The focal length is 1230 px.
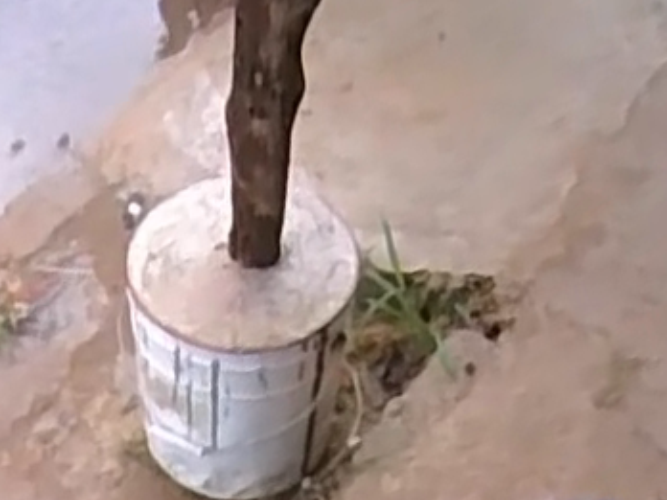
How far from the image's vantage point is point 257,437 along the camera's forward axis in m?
1.643

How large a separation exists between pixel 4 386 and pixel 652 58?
1.237m

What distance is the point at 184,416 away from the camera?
1.627 meters

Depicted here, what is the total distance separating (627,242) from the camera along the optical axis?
1901mm

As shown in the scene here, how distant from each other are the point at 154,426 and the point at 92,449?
0.209 meters

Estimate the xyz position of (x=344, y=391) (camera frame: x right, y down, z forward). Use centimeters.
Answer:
(1.6, 21.9, 190.1)

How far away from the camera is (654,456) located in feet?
5.346

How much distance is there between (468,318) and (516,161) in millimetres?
291

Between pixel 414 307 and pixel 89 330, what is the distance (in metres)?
0.551

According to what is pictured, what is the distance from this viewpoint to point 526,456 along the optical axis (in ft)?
5.360

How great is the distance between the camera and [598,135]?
2082mm

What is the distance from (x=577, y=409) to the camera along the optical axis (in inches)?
65.66

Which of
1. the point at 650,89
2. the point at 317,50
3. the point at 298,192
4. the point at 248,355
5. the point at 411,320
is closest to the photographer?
the point at 248,355

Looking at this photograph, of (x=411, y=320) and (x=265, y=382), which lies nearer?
(x=265, y=382)

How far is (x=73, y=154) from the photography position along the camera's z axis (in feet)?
7.326

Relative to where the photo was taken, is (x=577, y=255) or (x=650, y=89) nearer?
(x=577, y=255)

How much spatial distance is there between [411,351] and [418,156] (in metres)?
0.317

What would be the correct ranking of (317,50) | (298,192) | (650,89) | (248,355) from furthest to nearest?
(317,50)
(650,89)
(298,192)
(248,355)

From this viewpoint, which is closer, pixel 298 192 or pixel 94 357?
pixel 298 192

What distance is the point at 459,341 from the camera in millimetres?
1783

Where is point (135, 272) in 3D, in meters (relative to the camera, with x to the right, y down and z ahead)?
(-0.247, 0.028, 1.525)

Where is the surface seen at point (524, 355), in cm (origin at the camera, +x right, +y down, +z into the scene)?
(26.4, 14.7, 172.7)

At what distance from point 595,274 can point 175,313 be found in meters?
0.686
